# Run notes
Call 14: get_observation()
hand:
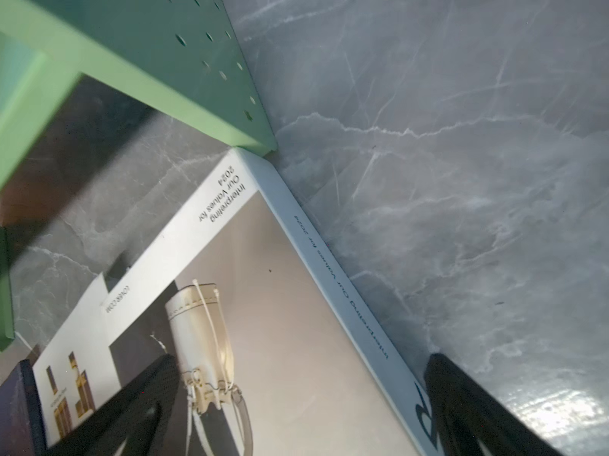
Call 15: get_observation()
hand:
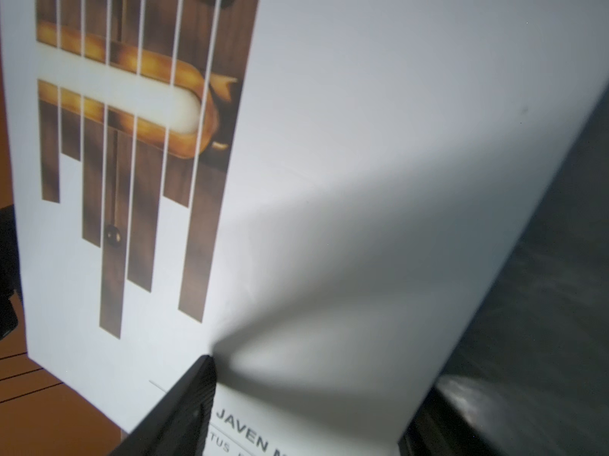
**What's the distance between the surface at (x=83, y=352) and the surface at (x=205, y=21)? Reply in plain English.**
Approximately 6.0 in.

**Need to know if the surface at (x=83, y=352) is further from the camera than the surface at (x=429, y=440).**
Yes.

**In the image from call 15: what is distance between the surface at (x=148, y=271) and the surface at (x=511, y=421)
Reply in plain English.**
About 5.0 in apart.

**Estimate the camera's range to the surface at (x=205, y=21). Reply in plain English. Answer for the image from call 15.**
The depth is 2.7 in.

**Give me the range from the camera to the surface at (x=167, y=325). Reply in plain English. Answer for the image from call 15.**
Depth: 4.0 in.

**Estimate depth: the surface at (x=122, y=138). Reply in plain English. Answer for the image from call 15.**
That's 3.6 in.

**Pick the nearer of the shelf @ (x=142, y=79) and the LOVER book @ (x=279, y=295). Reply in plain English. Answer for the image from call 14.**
Looks like the shelf.

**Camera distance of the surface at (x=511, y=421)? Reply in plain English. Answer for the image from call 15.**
2.9 in or so.

